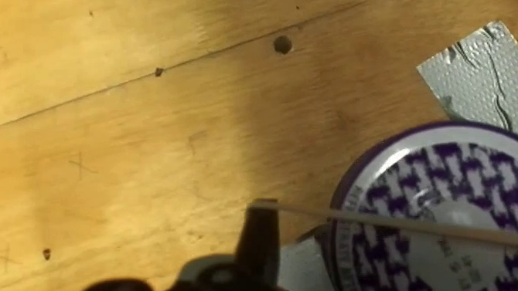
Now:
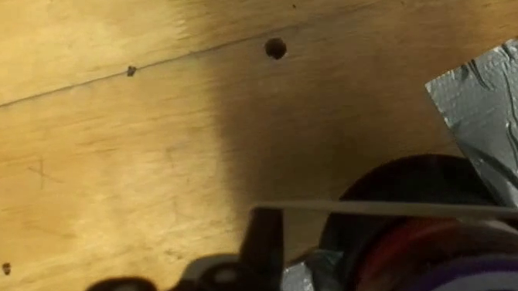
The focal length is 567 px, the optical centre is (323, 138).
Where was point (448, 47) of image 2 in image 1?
[434, 33]
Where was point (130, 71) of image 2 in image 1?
[157, 72]
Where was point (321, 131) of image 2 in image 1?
[325, 114]
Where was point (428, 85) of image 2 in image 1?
[419, 67]
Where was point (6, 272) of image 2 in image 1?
[46, 257]
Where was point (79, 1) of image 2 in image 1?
[115, 16]
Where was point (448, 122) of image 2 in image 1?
[440, 98]
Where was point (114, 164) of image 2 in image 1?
[143, 154]
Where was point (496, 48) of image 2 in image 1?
[479, 30]
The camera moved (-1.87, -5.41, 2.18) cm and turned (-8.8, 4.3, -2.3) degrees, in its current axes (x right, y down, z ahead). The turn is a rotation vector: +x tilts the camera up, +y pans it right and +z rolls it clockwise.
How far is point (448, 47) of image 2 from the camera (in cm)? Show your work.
Match in image 1: (434, 33)
Lens distortion: small
Corrected for the turn = (434, 33) rotated by (8.8, -4.3, 2.3) degrees = (400, -55)
Parallax in y = -55 - 47 = -102 px
Pixels from centre = -55 - 138 = -193 px
Depth = (focal length · move down - pixels from centre · move ahead) / parallax = (567 · (-5.41) - (-193) · 2.18) / (-102) = (-3067.47 - (-420.74)) / (-102) = -2646.73 / (-102) = 25.9 cm
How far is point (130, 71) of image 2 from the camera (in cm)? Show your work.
Match in image 1: (157, 72)
Lens distortion: small
Corrected for the turn = (157, 72) rotated by (8.8, -4.3, 2.3) degrees = (108, -30)
Parallax in y = -30 - 71 = -101 px
Pixels from centre = -30 - 138 = -168 px
Depth = (focal length · move down - pixels from centre · move ahead) / parallax = (567 · (-5.41) - (-168) · 2.18) / (-101) = (-3067.47 - (-366.24)) / (-101) = -2701.23 / (-101) = 26.7 cm
